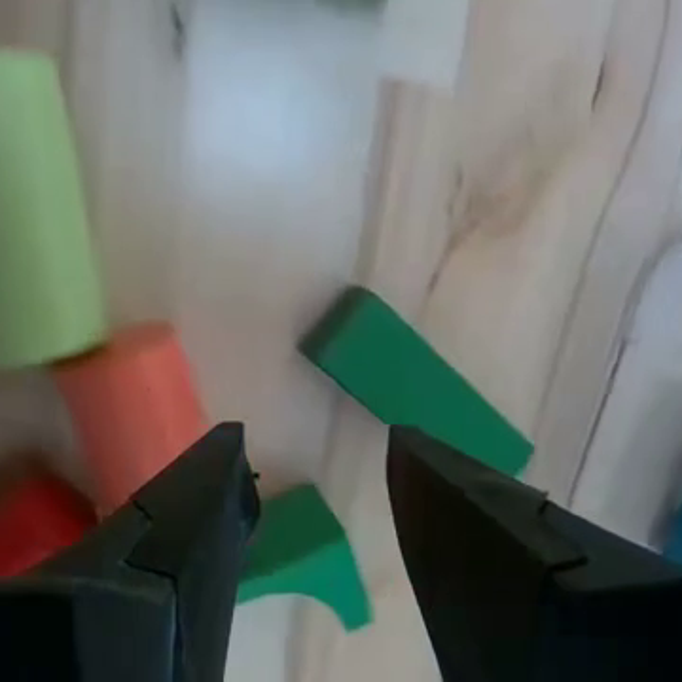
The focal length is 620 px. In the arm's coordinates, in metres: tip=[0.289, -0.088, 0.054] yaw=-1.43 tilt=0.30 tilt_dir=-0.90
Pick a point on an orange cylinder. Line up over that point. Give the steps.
Orange cylinder: at (127, 425)
Where the gripper would land: (245, 367)
Offset right in the picture ≈ -0.033 m
Offset up in the picture ≈ -0.004 m
Picture right, in the arm's axes = (cos(yaw), sin(yaw)) = (cos(-1.43), sin(-1.43)) = (0.140, -0.990)
Picture up, in the arm's axes = (-sin(yaw), cos(yaw)) = (0.990, 0.140)
Move = offset right × picture right + offset up × picture up = -0.033 × (0.140, -0.990) + (-0.004) × (0.990, 0.140) = (-0.009, 0.032) m
Target = tip + move = (0.289, -0.088) + (-0.009, 0.032) = (0.280, -0.056) m
Distance to move = √((-0.009)² + 0.032²) = 0.033 m
Lined up already (within 0.02 m)? 0.033 ≥ 0.02, so no
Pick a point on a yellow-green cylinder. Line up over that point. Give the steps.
Yellow-green cylinder: at (8, 205)
Where the gripper would land: (245, 367)
Offset right in the picture ≈ -0.054 m
Offset up in the picture ≈ 0.042 m
Picture right, in the arm's axes = (cos(yaw), sin(yaw)) = (cos(-1.43), sin(-1.43)) = (0.140, -0.990)
Picture up, in the arm's axes = (-sin(yaw), cos(yaw)) = (0.990, 0.140)
Move = offset right × picture right + offset up × picture up = -0.054 × (0.140, -0.990) + 0.042 × (0.990, 0.140) = (0.034, 0.059) m
Target = tip + move = (0.289, -0.088) + (0.034, 0.059) = (0.323, -0.029) m
Distance to move = √(0.034² + 0.059²) = 0.068 m
Lined up already (within 0.02 m)? 0.068 ≥ 0.02, so no
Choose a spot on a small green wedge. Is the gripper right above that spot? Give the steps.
Small green wedge: at (410, 379)
Where the gripper would land: (245, 367)
Offset right in the picture ≈ 0.041 m
Offset up in the picture ≈ -0.003 m
Picture right, in the arm's axes = (cos(yaw), sin(yaw)) = (cos(-1.43), sin(-1.43)) = (0.140, -0.990)
Picture up, in the arm's axes = (-sin(yaw), cos(yaw)) = (0.990, 0.140)
Move = offset right × picture right + offset up × picture up = 0.041 × (0.140, -0.990) + (-0.003) × (0.990, 0.140) = (0.003, -0.041) m
Target = tip + move = (0.289, -0.088) + (0.003, -0.041) = (0.292, -0.129) m
Distance to move = √(0.003² + (-0.041)²) = 0.041 m
Lined up (within 0.02 m)? 0.041 ≥ 0.02, so no
